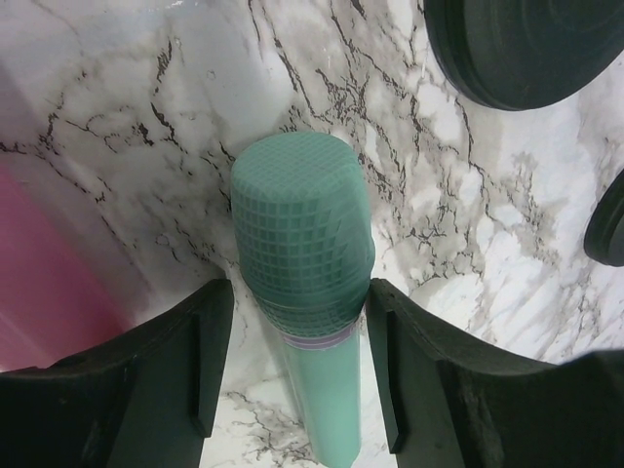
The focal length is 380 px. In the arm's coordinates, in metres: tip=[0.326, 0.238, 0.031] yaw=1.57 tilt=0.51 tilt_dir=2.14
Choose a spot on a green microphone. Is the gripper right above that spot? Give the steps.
Green microphone: at (304, 293)
Going straight down, the gripper lands at: (299, 286)
Gap right in the image ≈ -0.010 m
Gap up in the image ≈ 0.023 m
Image right, in the arm's axes = (cos(yaw), sin(yaw)) = (cos(1.57), sin(1.57)) = (0.001, 1.000)
Image up, in the arm's axes = (-sin(yaw), cos(yaw)) = (-1.000, 0.001)
Move = gap right · image right + gap up · image up = -0.010 · (0.001, 1.000) + 0.023 · (-1.000, 0.001) = (-0.023, -0.010) m
Target = tip + move = (0.326, 0.238) + (-0.023, -0.010) = (0.303, 0.228) m
Length of the move = √((-0.023)² + (-0.010)²) = 0.025 m
Lined up (within 0.02 m)? 0.025 ≥ 0.02, so no
